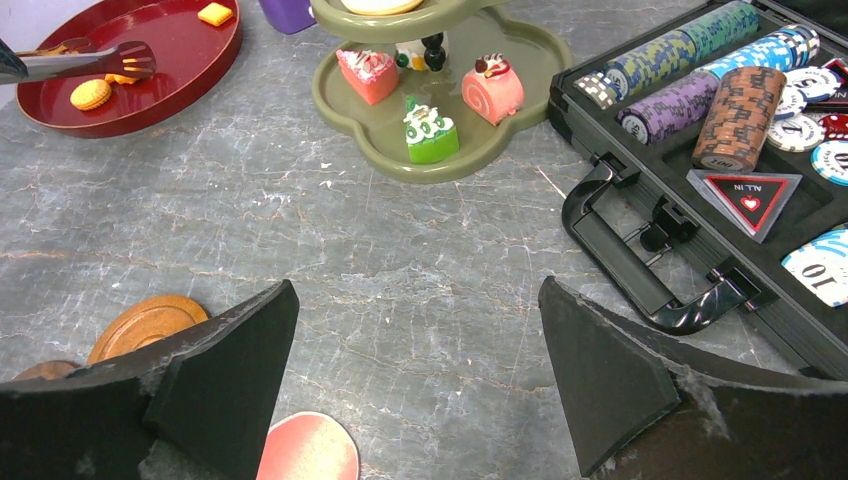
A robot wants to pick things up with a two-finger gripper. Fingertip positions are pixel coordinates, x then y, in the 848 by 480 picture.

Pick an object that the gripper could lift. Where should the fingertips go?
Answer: [[687, 120], [781, 139]]

